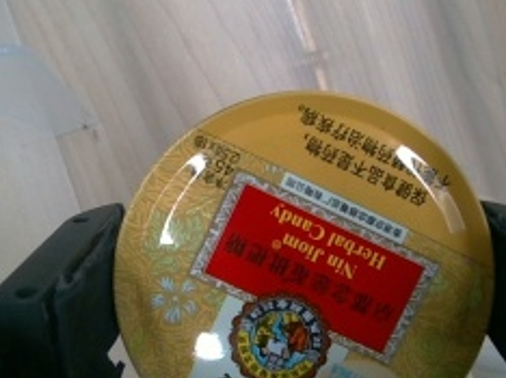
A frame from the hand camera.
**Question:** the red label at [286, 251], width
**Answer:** Roughly 1.3 centimeters

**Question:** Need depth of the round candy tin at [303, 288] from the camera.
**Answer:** Roughly 8.1 centimeters

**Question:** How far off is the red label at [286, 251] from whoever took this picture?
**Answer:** Roughly 8.1 centimeters

